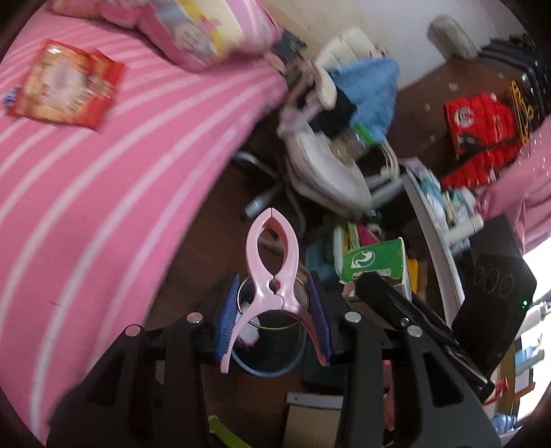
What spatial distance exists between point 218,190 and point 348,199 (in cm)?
59.6

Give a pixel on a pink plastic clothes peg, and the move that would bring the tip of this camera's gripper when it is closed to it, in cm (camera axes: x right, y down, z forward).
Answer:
[272,262], offset (-0.6, 14.4, 87.8)

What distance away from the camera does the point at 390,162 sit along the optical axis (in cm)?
94.8

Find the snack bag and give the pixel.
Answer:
[65, 86]

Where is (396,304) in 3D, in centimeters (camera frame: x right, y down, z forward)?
(6.9, 4.5, 9.9)

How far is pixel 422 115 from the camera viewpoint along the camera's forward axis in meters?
0.925

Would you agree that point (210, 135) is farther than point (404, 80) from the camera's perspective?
No

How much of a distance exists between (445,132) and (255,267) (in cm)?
118.9

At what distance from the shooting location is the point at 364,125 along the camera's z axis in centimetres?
102.2

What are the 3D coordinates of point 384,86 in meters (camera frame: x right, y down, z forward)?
(0.623, -0.781, 0.888)

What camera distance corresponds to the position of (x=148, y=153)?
0.857ft

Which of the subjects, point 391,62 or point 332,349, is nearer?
point 332,349

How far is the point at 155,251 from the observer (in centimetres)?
26.8

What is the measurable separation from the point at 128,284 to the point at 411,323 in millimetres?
285

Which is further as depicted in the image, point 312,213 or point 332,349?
point 312,213

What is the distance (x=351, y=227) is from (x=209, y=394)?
970 millimetres

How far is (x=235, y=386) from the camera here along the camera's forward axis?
60.6 cm

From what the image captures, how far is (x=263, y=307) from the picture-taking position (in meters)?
0.106

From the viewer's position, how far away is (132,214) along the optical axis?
229 mm
